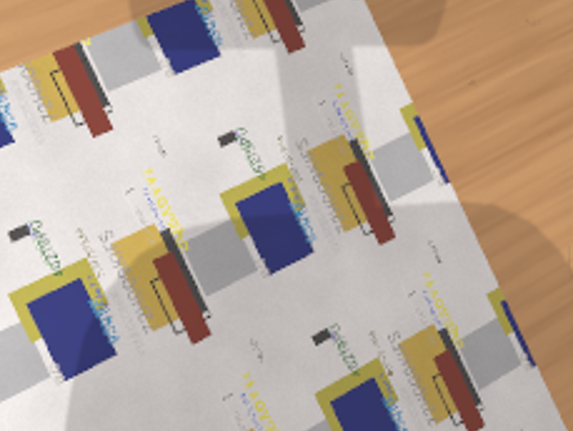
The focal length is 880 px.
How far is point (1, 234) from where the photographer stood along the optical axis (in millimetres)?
239

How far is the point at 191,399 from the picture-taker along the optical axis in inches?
9.86

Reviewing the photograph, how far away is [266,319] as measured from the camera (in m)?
0.26

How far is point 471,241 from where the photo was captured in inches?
11.12

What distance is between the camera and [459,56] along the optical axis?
11.33 inches

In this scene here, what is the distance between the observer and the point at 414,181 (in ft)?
0.91

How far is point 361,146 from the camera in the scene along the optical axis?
274 millimetres

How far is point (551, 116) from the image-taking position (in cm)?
29.6
